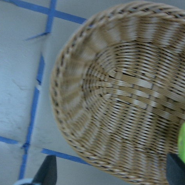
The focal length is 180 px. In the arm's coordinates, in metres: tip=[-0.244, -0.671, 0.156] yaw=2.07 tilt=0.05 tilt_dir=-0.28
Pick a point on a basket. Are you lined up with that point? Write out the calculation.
Basket: at (100, 97)
Going straight down, the gripper lands at: (107, 116)
Gap right in the image ≈ -0.011 m
Gap up in the image ≈ 0.034 m
Image right, in the arm's axes = (cos(yaw), sin(yaw)) = (cos(2.07), sin(2.07)) = (-0.479, 0.878)
Image up, in the arm's axes = (-sin(yaw), cos(yaw)) = (-0.878, -0.479)
Move = gap right × image right + gap up × image up = -0.011 × (-0.479, 0.878) + 0.034 × (-0.878, -0.479) = (-0.025, -0.026) m
New position = tip + move = (-0.244, -0.671) + (-0.025, -0.026) = (-0.269, -0.697) m
Distance to move = √((-0.025)² + (-0.026)²) = 0.036 m
Lined up (within 0.02 m)? 0.036 ≥ 0.02, so no
